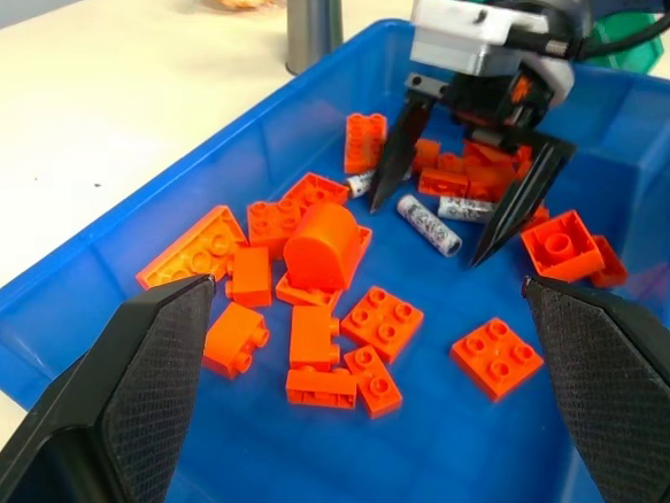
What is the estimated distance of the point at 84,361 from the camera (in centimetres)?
6.4

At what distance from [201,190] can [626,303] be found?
0.202 metres

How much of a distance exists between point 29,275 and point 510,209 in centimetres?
22.7

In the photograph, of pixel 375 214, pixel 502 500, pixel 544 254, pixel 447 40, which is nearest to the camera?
pixel 502 500

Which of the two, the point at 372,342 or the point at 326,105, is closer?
the point at 372,342

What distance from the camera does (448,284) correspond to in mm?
247

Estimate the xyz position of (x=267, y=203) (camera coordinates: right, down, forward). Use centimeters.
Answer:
(-3.9, -2.7, 26.1)

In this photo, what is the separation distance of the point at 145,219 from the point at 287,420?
0.113 m

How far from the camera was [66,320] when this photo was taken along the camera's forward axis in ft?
0.619

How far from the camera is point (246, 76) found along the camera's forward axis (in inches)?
16.60

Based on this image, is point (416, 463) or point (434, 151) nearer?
point (416, 463)

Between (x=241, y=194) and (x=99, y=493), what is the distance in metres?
0.219

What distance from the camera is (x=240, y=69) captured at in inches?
16.98

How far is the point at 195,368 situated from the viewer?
0.088 meters

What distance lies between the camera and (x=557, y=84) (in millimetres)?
241

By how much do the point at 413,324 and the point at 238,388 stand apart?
0.287 ft

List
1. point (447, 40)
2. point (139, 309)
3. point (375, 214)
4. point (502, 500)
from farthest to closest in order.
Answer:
point (375, 214)
point (447, 40)
point (502, 500)
point (139, 309)

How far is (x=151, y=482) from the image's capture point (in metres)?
0.066

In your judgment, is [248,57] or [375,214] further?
[248,57]

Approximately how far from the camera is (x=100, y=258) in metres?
0.195

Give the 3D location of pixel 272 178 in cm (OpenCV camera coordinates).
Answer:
(-3.9, -4.6, 28.6)

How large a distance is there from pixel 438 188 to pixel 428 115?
0.047 meters

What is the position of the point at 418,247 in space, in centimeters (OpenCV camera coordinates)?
(4.9, -0.2, 26.5)
